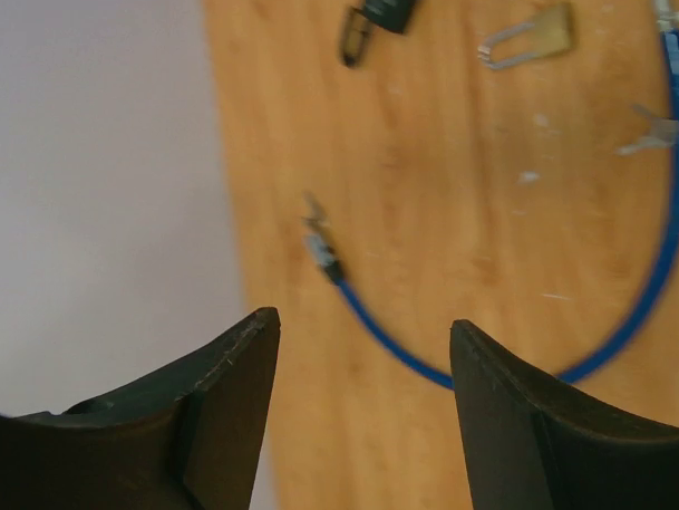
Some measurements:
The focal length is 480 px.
Please compute the straight-line distance between the spot at pixel (608, 435) and the spot at pixel (50, 136). (Unit: cm) Answer in JSON. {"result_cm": 66.6}
Tell me if the spot at pixel (476, 316) is farther away than the spot at pixel (608, 435). Answer in JSON. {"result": true}
How much extra distance from the camera does the spot at pixel (20, 211) have compared with the spot at pixel (427, 250), in cm? Answer in JSON. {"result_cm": 11.3}
Depth to the spot at pixel (408, 230), please. (Unit: cm) Answer in JSON. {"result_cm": 46.6}
Estimate depth: the spot at pixel (449, 426). (Unit: cm) Answer in JSON. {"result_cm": 46.2}
The spot at pixel (50, 136) is how far from the camera, in cm? Answer in JSON. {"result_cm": 58.5}
Taking depth into account, what's the distance between the spot at pixel (408, 230) and the spot at pixel (476, 316), in cm? Answer in JSON. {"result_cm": 10.5}
